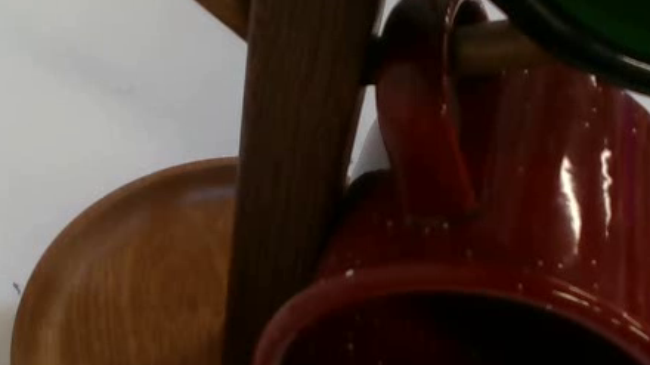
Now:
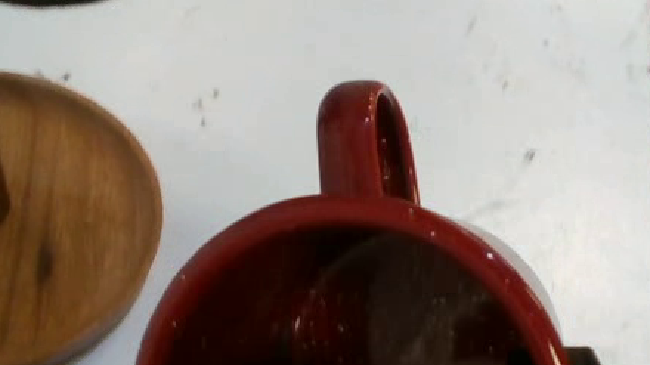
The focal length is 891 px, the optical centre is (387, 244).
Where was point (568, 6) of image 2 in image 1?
out of view
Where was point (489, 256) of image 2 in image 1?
moved
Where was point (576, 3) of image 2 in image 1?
out of view
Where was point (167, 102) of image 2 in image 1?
hidden
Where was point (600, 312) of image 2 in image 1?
out of view
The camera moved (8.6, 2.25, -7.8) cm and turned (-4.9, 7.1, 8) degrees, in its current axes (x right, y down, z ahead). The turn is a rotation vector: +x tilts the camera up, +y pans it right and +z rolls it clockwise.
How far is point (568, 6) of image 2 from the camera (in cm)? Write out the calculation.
Same point in image 1: out of view, so can't triangulate
Depth ≈ 52.4 cm
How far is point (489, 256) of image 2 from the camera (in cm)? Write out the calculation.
Same point in image 1: it moved, so can't triangulate
Depth ≈ 16.1 cm
